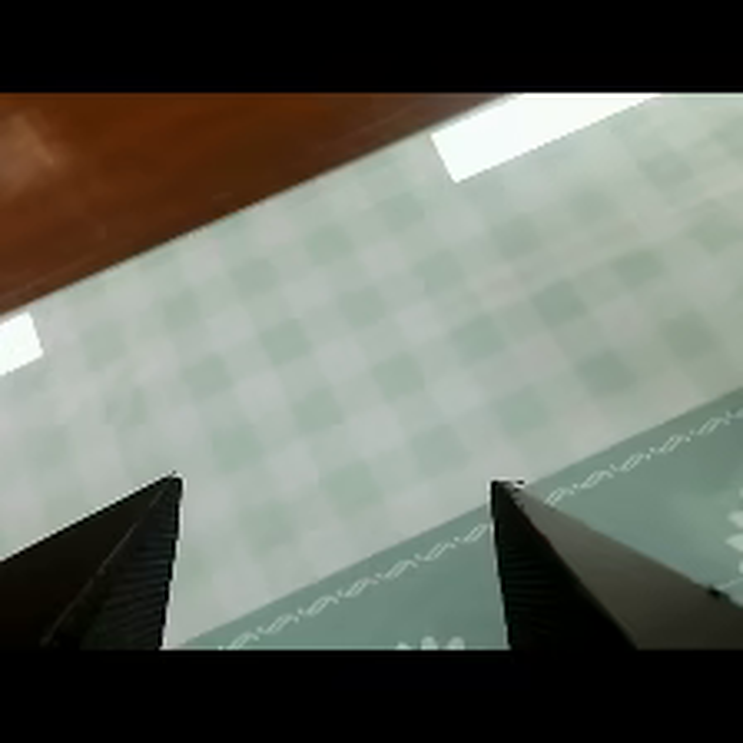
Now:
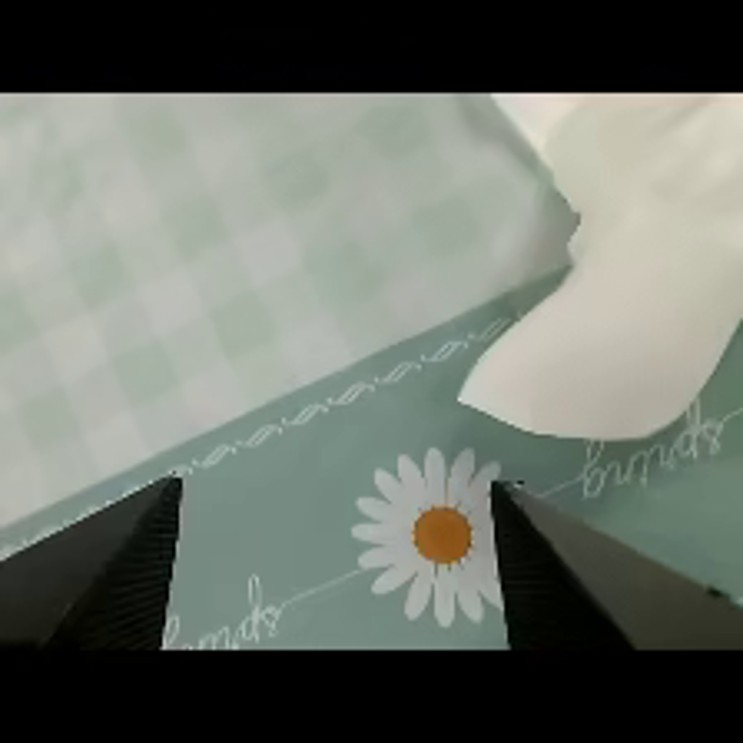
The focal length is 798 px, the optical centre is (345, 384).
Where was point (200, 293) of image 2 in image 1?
[239, 507]
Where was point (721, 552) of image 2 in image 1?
out of view
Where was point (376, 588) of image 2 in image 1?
out of view
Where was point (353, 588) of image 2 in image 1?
out of view
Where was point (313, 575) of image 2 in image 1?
out of view
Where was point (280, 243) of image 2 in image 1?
[307, 468]
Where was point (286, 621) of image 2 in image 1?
out of view
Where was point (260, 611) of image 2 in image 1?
out of view
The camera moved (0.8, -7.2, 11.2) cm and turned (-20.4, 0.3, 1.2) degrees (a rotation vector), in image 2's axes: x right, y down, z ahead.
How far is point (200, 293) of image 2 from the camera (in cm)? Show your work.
In image 1: (239, 507)
Lens distortion: small
Corrected for the turn = (239, 507) rotated by (20.4, -0.3, -1.2) degrees = (233, 222)
Parallax in y = 222 - 293 = -71 px
Pixels from centre = 222 - 384 = -162 px
Depth = (focal length * move down - pixels from centre * move ahead) / parallax = (798 * (-7.2) - (-162) * 11.2) / (-71) = (-5745.6 - (-1814.4)) / (-71) = -3931.2 / (-71) = 55.4 cm
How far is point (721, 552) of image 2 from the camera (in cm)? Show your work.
In image 1: out of view, so can't triangulate
Depth ≈ 50.4 cm
